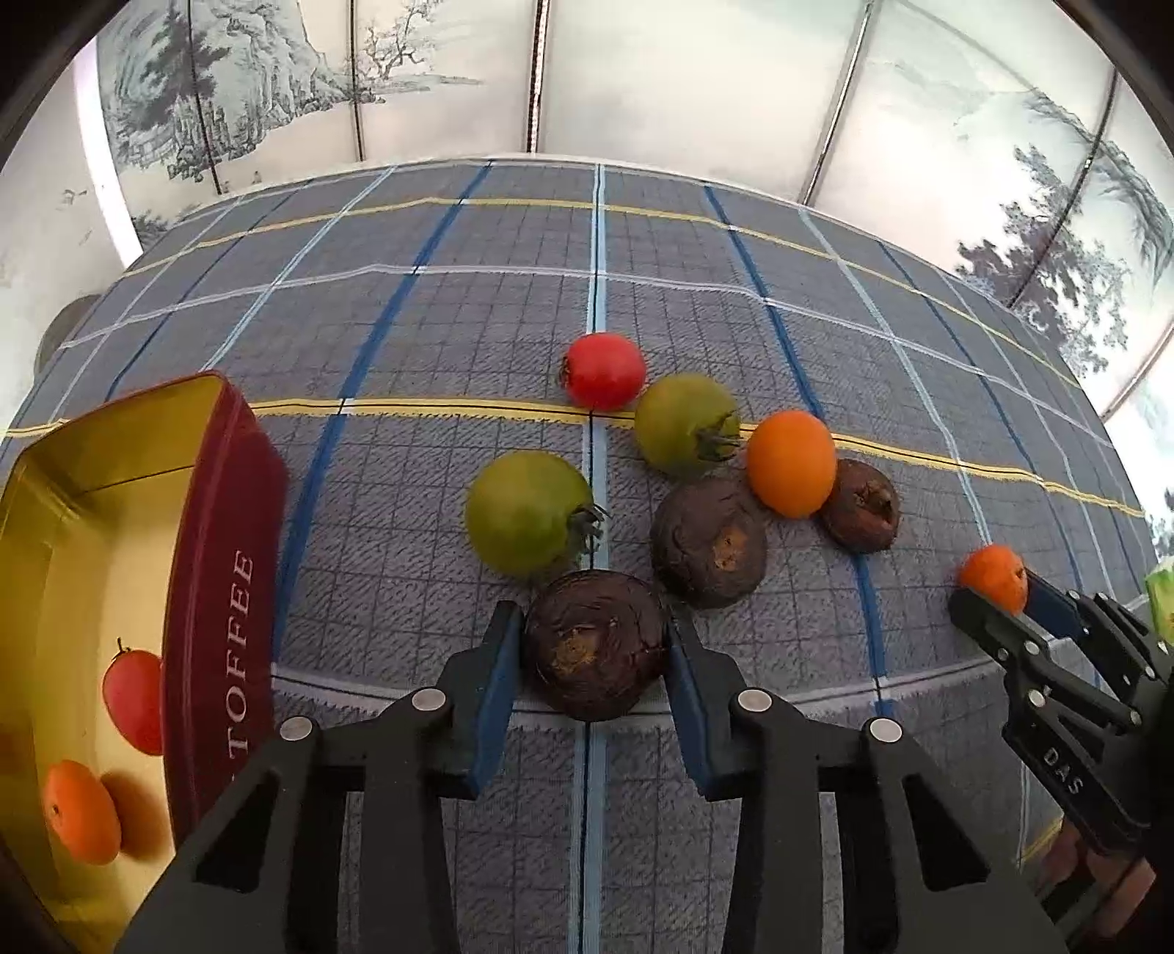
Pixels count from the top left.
Is the width of the red tomato at (601, 376) larger than 0.02 metres? Reply YES or NO.
YES

The red tomato at (601, 376) is where the dark purple-brown round fruit at (593, 647) needs to go. Does it have to move closer to the camera or farther from the camera?
Farther

Direction in the image for moving the red tomato at (601, 376) to the dark purple-brown round fruit at (593, 647)? Answer up or down.
Down

